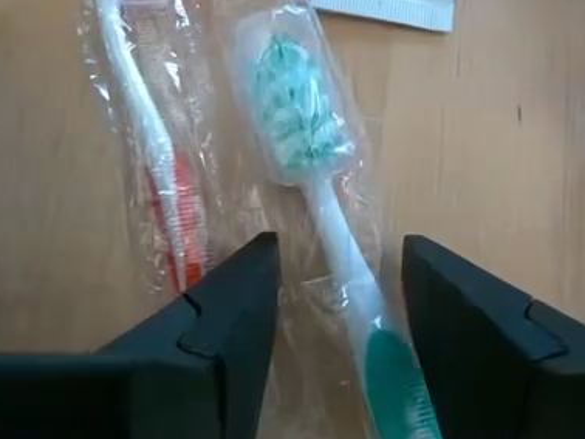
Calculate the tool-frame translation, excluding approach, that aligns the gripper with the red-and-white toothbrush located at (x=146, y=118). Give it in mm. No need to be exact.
44 to the left, then 27 up
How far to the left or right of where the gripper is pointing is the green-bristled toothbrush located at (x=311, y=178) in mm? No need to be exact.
6 to the left
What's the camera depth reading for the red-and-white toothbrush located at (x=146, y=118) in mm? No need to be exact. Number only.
114
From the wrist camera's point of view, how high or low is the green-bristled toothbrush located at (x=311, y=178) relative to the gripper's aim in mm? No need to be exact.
17 up
